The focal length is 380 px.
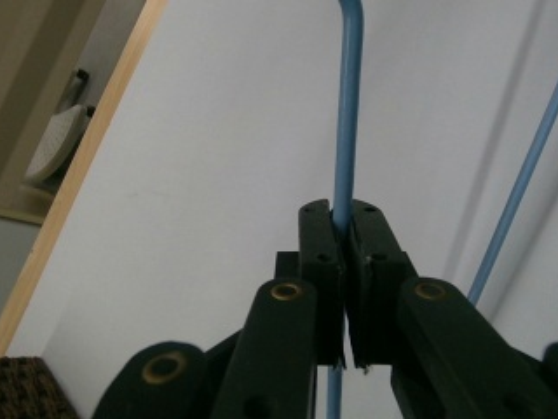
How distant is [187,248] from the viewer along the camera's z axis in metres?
0.28

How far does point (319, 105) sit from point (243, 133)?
0.208 ft

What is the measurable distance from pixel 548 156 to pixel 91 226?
0.36 meters

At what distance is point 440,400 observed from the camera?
0.178ft

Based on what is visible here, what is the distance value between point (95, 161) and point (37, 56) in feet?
3.57

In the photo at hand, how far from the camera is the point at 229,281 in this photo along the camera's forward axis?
24.5 cm

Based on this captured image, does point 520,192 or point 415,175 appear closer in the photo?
point 520,192

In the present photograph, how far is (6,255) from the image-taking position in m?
1.25

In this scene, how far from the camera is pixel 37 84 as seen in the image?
1.24 meters

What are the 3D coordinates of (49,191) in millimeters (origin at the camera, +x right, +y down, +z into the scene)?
(-1059, -85, 1801)

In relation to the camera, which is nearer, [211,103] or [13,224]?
[211,103]

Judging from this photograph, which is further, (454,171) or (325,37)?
(325,37)

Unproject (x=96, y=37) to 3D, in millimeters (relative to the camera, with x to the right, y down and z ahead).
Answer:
(-942, -891, 2002)

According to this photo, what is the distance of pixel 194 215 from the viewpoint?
0.28 meters

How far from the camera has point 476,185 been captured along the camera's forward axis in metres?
0.17

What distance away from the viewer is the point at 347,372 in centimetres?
18.4

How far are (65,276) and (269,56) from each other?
0.909ft
